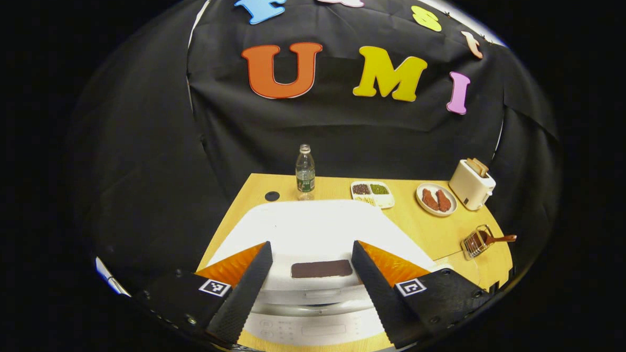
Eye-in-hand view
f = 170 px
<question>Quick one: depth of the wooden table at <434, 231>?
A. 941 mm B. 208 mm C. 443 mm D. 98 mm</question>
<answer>C</answer>
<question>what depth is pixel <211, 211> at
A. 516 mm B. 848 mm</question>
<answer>B</answer>
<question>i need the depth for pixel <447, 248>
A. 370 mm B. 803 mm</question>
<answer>A</answer>
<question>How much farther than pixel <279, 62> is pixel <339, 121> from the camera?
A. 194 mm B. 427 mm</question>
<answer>A</answer>
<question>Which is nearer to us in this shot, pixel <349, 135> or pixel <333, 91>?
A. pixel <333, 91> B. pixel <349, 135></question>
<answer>A</answer>
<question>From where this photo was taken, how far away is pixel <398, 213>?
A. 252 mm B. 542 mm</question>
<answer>B</answer>
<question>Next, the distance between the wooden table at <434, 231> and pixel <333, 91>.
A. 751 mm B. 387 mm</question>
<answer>A</answer>
